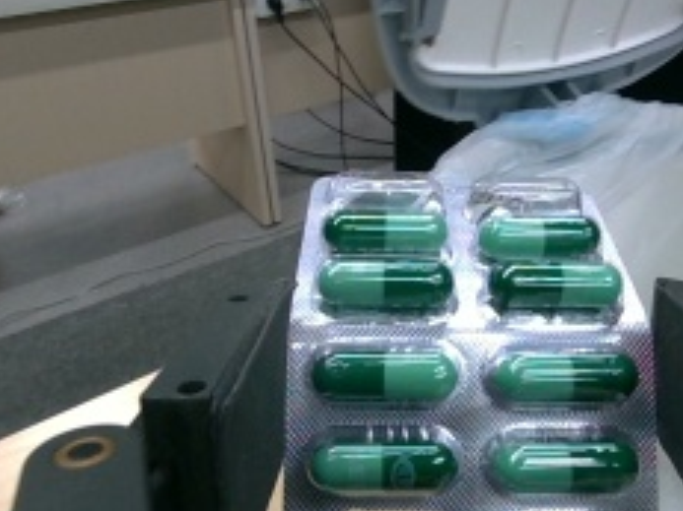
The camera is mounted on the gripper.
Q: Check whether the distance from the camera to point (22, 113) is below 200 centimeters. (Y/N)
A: Y
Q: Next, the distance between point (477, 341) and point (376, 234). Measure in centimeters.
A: 2.6 centimeters
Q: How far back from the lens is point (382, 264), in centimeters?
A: 10.3 centimeters
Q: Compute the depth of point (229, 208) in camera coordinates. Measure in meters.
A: 2.056 meters
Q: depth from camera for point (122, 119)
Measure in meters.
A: 1.591 meters
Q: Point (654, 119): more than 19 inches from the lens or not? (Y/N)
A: N
